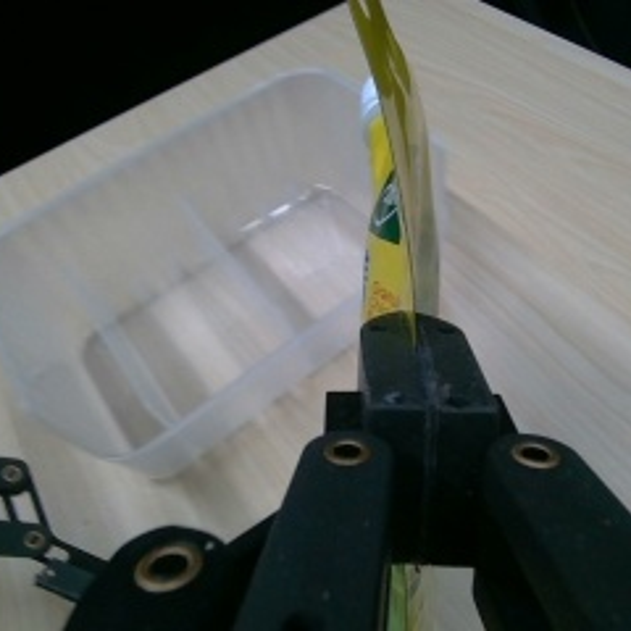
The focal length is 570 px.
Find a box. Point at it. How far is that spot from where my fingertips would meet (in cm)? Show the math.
Where the fingertips would meet: at (394, 349), depth ≈ 11.2 cm
Box: at (166, 290), depth ≈ 38.5 cm
Forward = object depth − fingertip depth = 38.5 − 11.2 = 27.3 cm
Right of the fingertips ≈ -13.2 cm
Down from the fingertips ≈ -2.3 cm
Total distance = √(forward² + right² + down²) = √(27.3² + (-13.2)² + (-2.3)²) = 30.4 cm
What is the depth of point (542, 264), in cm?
35.8
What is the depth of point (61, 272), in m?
0.335
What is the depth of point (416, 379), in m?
0.085
